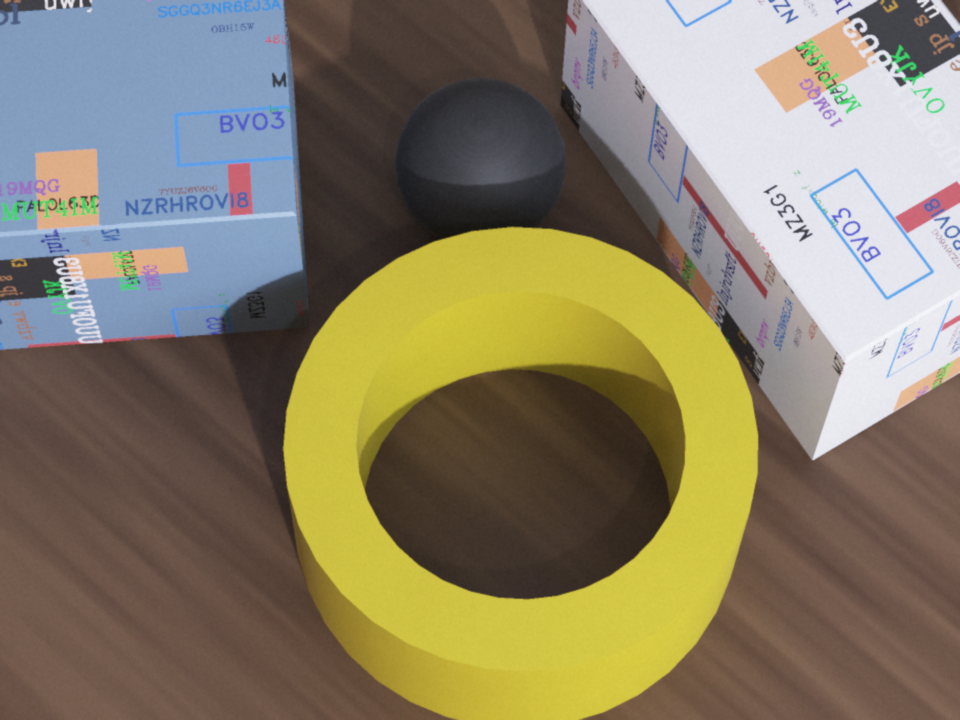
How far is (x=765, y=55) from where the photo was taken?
0.67 metres

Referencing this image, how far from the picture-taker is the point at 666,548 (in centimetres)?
64.3

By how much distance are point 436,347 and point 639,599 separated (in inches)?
3.41

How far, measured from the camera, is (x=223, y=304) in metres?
0.70

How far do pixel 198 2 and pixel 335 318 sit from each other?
0.273 ft

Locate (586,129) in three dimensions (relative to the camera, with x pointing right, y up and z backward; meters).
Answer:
(0.027, 0.059, -0.729)

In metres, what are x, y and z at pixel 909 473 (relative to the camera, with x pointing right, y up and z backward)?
(0.106, -0.028, -0.701)

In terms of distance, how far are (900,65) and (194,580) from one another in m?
0.21

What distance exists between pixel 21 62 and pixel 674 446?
7.07 inches

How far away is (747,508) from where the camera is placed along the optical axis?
64.7cm

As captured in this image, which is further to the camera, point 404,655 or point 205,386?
point 205,386

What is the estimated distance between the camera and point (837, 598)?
27.12 inches

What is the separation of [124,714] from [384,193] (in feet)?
0.50

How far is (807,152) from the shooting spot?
0.66 m

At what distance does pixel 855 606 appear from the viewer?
0.69 m

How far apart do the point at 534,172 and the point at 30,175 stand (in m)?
0.12

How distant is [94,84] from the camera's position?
666 mm

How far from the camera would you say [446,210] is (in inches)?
27.33

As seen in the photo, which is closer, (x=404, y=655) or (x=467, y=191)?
(x=404, y=655)

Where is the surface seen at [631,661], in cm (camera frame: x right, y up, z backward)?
(3.5, -6.9, -64.7)

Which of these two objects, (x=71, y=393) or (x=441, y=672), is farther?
(x=71, y=393)
